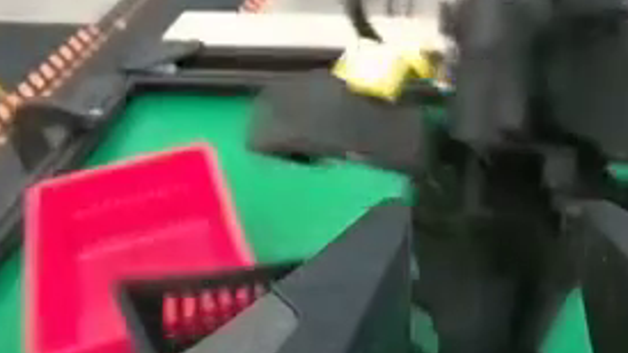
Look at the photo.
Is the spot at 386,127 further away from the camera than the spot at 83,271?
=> no
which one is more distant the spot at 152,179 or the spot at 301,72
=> the spot at 301,72
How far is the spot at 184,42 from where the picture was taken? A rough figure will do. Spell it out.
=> seventy-eight centimetres
